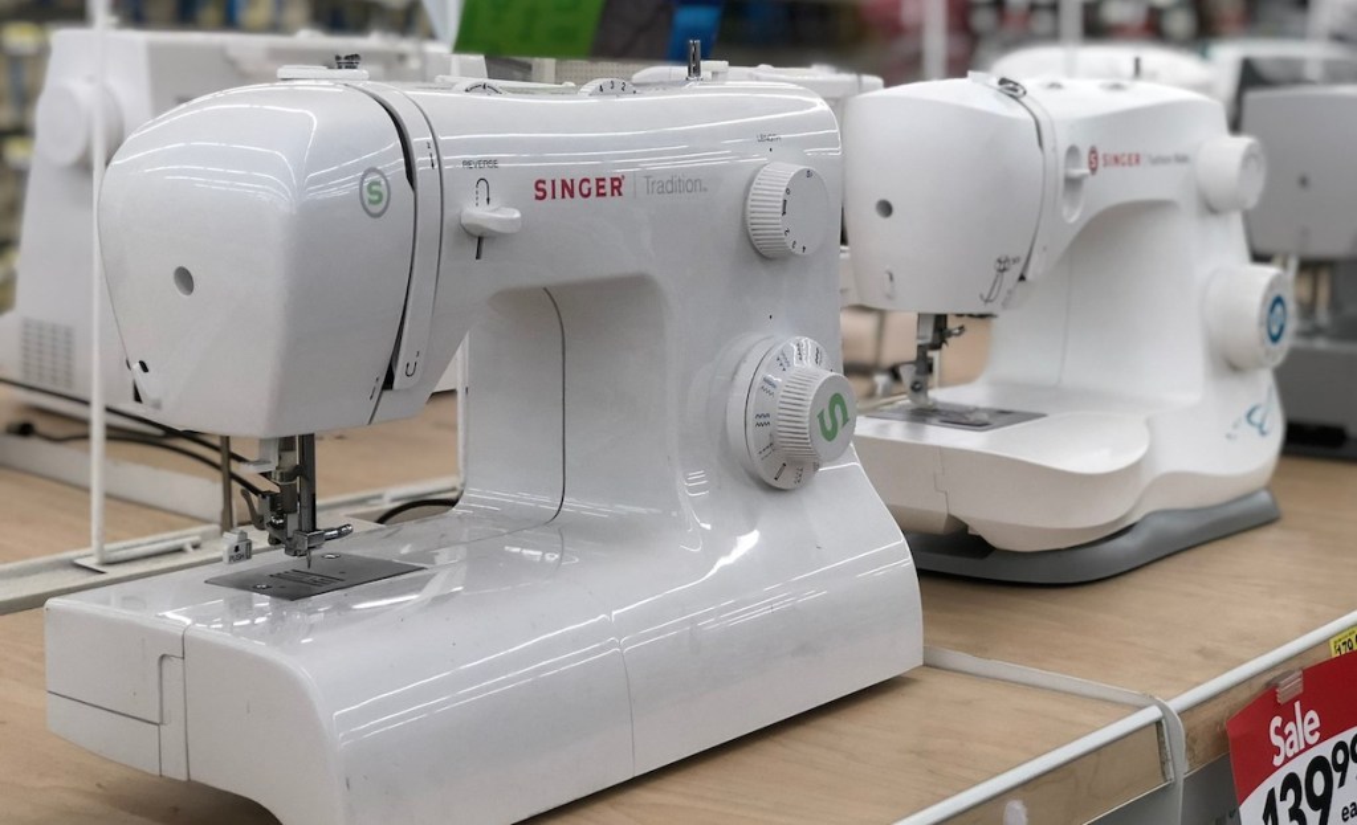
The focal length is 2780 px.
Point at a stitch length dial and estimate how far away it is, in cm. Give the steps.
Position in the image: (797, 413)
Endpoints: (786, 489), (807, 338)
Size in pixels = √((807 − 786)² + (489 − 338)²) = 152 px
Actual size ≈ 6.9 cm
Distance = focal length × actual size / size in pixels = 2780 × 6.9 / 152 = 126.2 cm
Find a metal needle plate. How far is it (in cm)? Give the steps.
Position in the image: (314, 576)
Endpoints: (208, 583), (422, 568)
Size in pixels = √((422 − 208)² + (583 − 568)²) = 215 px
Actual size ≈ 8.9 cm
Distance = focal length × actual size / size in pixels = 2780 × 8.9 / 215 = 115.1 cm
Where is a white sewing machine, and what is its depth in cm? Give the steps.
Position in the image: (1072, 323)
Endpoints: (1011, 84), (1125, 567)
Size in pixels = √((1125 − 1011)² + (567 − 84)²) = 496 px
Actual size ≈ 26.9 cm
Distance = focal length × actual size / size in pixels = 2780 × 26.9 / 496 = 150.8 cm
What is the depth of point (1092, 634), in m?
1.36
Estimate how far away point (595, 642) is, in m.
1.15
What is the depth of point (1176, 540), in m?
1.51
